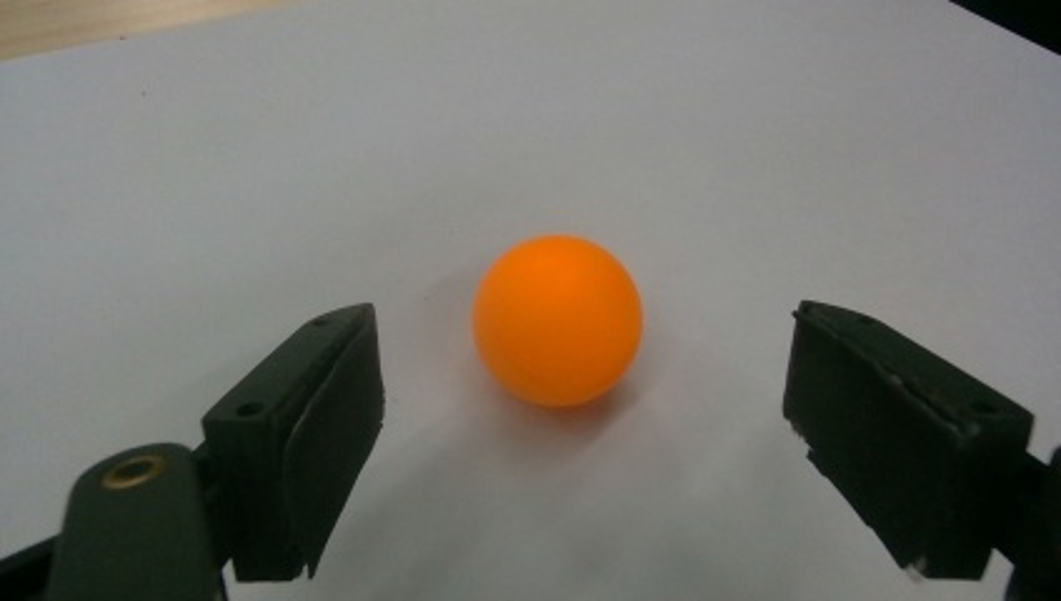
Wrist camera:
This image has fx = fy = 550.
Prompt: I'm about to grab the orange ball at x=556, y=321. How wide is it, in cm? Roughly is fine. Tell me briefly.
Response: Approximately 4 cm.

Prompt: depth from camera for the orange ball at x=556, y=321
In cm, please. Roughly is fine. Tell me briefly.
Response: I'd say 11 cm.

